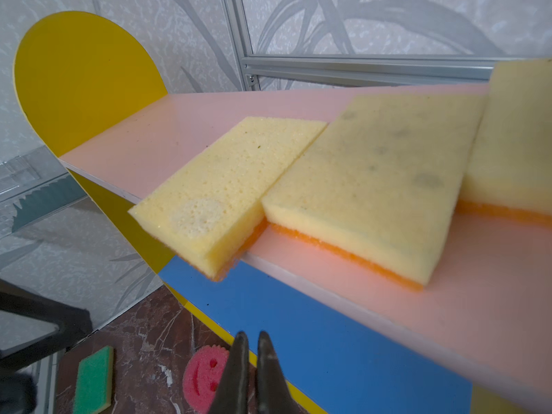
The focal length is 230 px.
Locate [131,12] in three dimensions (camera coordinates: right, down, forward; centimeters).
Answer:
(-27.0, -33.8, 40.6)

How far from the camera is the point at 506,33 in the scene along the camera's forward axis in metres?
0.255

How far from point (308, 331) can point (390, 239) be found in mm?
298

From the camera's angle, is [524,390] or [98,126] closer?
[524,390]

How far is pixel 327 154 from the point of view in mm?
130

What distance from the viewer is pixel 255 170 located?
131mm

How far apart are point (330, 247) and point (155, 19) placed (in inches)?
21.67

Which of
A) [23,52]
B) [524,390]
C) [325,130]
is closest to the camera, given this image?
[524,390]

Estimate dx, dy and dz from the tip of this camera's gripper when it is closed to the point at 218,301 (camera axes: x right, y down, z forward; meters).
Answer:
(-0.090, 0.103, 0.303)

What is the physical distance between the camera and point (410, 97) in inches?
6.10

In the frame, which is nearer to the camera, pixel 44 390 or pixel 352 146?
pixel 352 146

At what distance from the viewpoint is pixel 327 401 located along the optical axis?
283mm

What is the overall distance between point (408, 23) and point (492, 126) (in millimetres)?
260

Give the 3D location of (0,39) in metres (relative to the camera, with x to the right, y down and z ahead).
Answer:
(-0.432, -0.248, 0.318)

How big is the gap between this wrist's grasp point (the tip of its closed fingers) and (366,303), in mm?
49

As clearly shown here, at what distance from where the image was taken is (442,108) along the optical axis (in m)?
0.139

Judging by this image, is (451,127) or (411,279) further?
(451,127)

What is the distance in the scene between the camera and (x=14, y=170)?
38.1 centimetres

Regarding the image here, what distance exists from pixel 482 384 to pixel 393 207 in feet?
0.186

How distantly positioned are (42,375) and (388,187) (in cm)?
81.2

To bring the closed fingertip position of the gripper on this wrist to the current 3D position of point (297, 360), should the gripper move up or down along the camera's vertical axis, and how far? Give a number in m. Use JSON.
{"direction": "down", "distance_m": 0.142}

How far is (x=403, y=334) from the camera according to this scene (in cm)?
8.6

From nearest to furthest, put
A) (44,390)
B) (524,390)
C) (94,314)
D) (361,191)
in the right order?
1. (524,390)
2. (361,191)
3. (44,390)
4. (94,314)

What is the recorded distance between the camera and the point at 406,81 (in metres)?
0.318

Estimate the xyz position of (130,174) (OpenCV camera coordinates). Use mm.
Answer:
(-142, -30, 212)

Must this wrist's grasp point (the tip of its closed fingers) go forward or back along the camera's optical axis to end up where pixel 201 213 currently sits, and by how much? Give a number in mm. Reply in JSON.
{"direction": "forward", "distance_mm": 20}

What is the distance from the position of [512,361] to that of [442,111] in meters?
0.110
